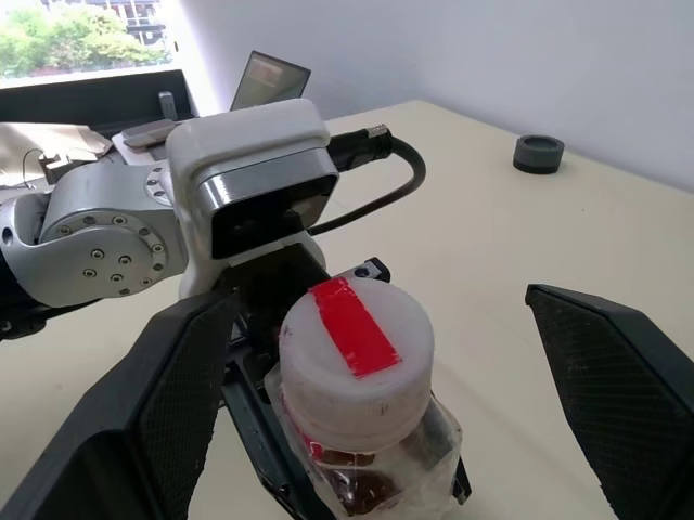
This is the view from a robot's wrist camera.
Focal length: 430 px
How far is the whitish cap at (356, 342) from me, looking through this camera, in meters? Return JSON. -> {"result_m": 0.109}
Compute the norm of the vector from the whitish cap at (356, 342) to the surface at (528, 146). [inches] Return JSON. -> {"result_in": 23.1}
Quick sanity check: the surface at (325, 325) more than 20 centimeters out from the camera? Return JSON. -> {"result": false}
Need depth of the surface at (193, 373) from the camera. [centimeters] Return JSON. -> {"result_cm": 7.4}
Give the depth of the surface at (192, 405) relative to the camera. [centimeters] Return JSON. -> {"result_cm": 7.3}
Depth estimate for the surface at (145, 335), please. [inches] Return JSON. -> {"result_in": 2.9}
